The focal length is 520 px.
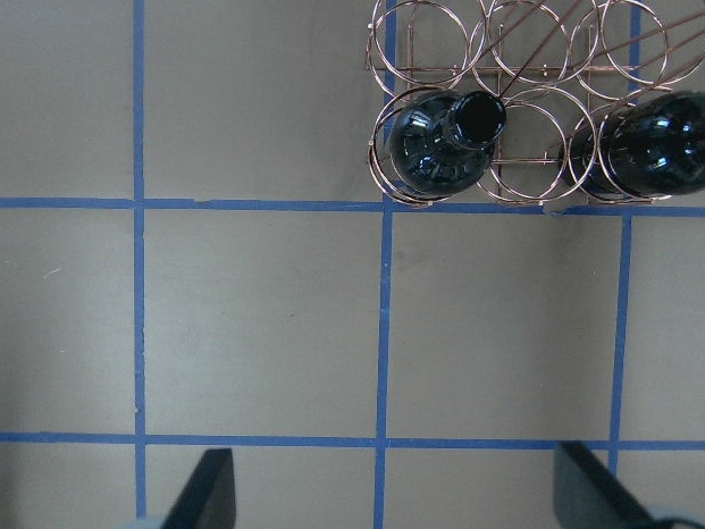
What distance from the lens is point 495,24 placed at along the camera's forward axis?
1.646 feet

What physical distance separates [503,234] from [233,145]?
280mm

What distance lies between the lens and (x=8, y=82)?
1.661 ft

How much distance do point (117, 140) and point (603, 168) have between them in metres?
0.44

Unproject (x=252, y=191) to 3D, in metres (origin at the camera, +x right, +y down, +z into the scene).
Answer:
(-0.098, -0.072, 0.516)

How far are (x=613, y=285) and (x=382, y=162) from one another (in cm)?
26.2

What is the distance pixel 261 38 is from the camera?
50.3 cm

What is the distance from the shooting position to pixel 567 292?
20.64 inches

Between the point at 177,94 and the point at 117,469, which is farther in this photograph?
the point at 117,469

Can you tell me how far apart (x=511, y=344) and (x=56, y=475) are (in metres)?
0.48

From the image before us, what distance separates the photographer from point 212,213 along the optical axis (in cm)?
51.8

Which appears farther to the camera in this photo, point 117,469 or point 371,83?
point 117,469

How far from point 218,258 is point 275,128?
5.48 inches

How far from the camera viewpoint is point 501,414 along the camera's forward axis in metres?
0.54

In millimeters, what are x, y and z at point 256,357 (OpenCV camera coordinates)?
(-97, 93, 530)

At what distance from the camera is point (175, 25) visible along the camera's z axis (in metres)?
0.50

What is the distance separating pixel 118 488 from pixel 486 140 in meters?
0.51

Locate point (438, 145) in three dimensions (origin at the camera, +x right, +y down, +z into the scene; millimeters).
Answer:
(54, -74, 326)

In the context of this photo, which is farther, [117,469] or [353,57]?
[117,469]

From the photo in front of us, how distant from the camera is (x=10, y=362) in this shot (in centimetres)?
53.1

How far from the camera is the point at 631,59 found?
0.51 metres
